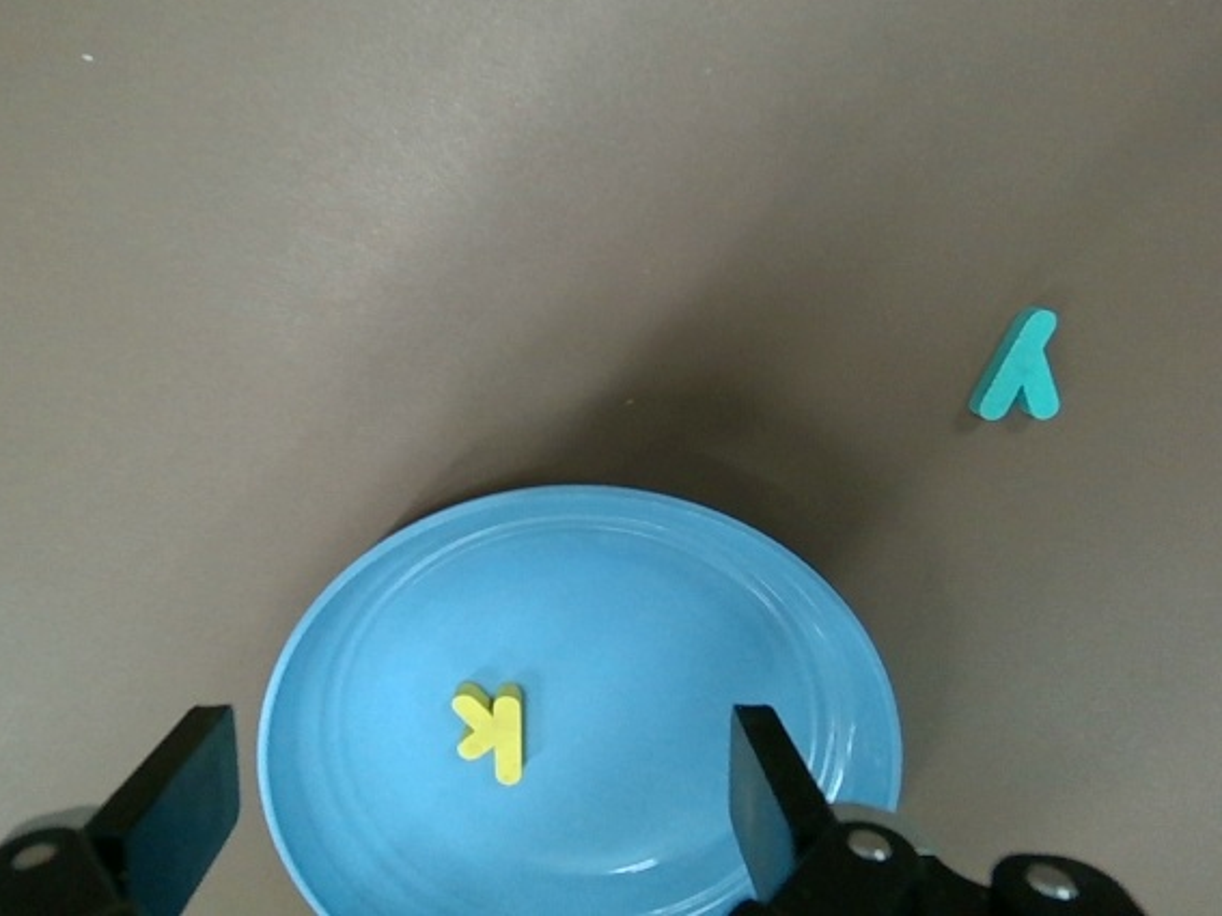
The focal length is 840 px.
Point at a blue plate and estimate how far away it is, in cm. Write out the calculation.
Pixel: (641, 613)
Endpoints: (266, 701), (893, 701)
Span in the image = 893 - 266 = 627 px
True span ~ 18.8 cm
Depth = focal length * true span / span in the image = 840 * 18.8 / 627 = 25.2 cm
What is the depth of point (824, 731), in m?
0.263
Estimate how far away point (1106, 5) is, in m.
0.222
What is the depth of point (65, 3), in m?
0.227
